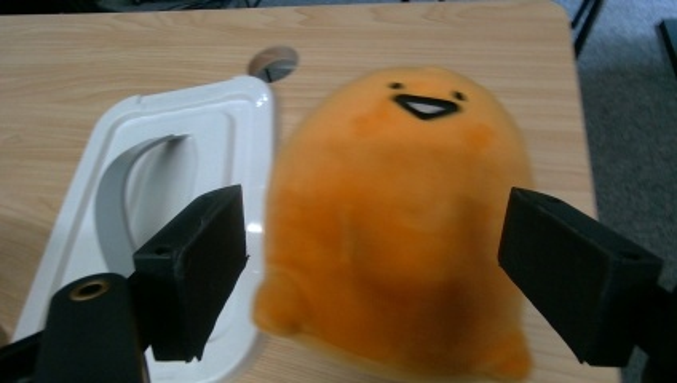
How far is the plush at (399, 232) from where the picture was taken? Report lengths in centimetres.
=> 12.5
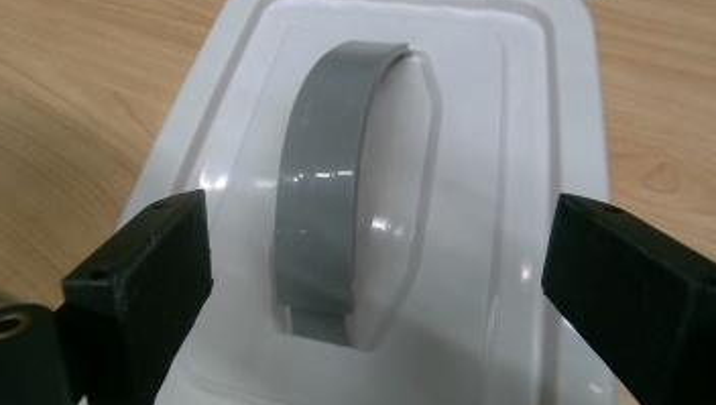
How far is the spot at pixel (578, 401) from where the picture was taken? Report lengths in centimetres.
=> 13.4
